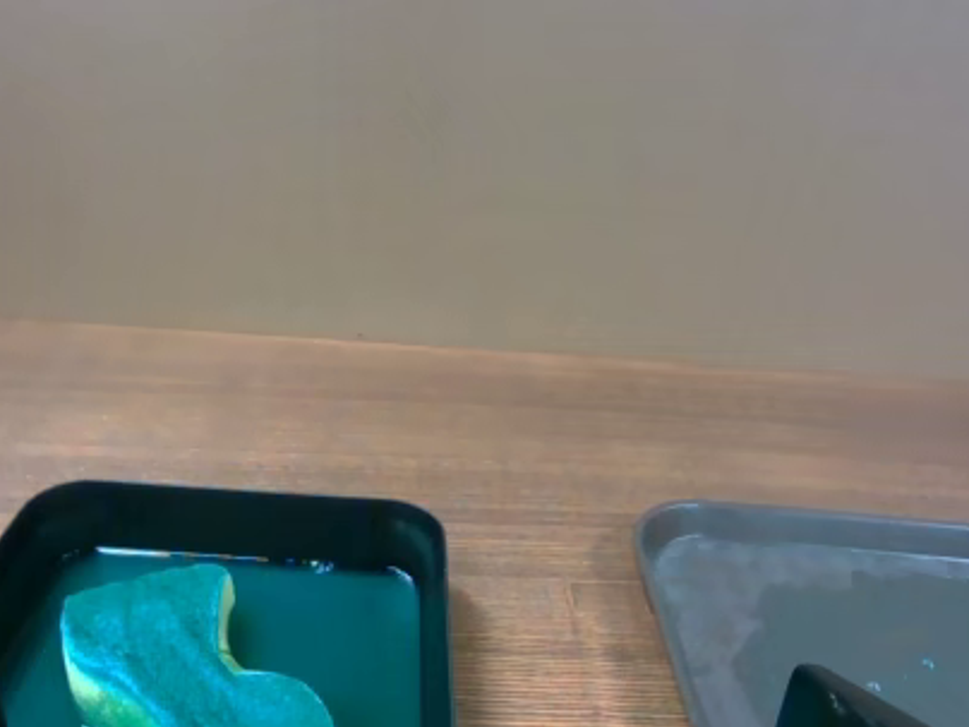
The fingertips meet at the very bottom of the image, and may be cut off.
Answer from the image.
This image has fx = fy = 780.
Straight-line distance, gripper fingertips to the small black tray at x=313, y=538? Roughly is fine.
About 27 cm.

